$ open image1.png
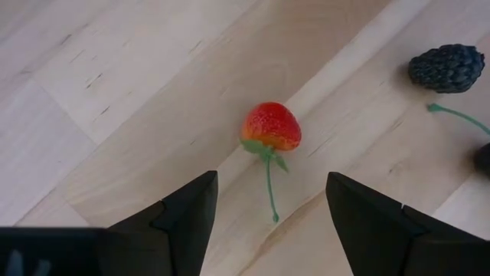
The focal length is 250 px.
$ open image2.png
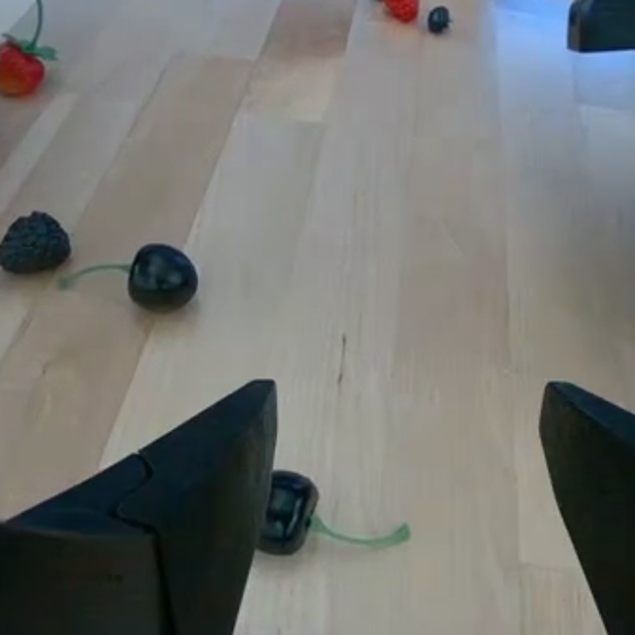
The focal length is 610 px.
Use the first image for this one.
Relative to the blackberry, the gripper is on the left.
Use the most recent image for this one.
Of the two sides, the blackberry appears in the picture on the left.
